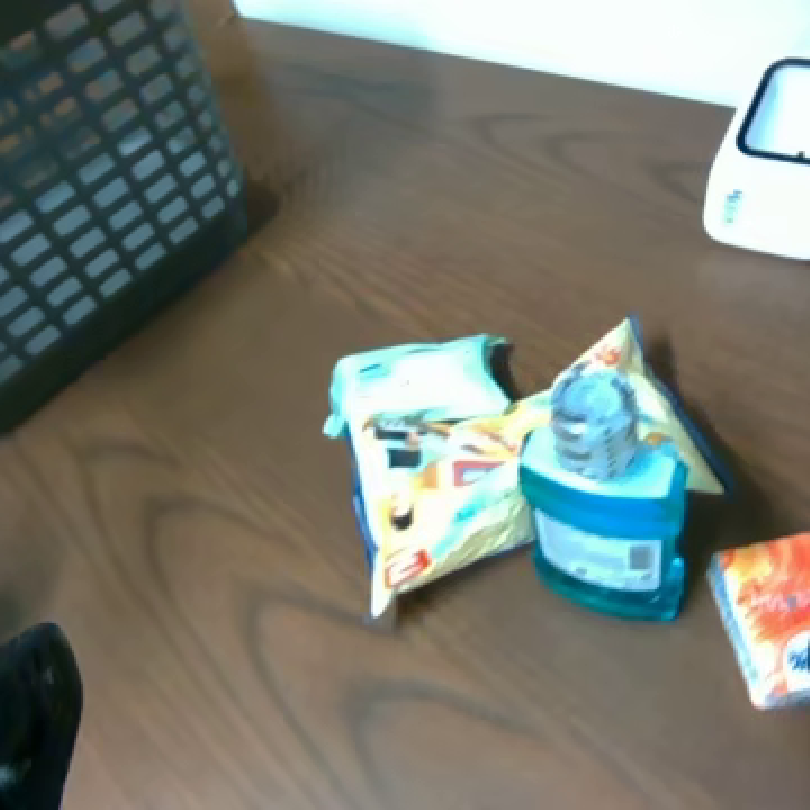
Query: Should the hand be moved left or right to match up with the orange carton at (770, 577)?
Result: right
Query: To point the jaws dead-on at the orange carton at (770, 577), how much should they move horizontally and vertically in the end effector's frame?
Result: 16.7cm right, 15.2cm down
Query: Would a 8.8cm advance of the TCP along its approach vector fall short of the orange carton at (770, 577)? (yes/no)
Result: yes
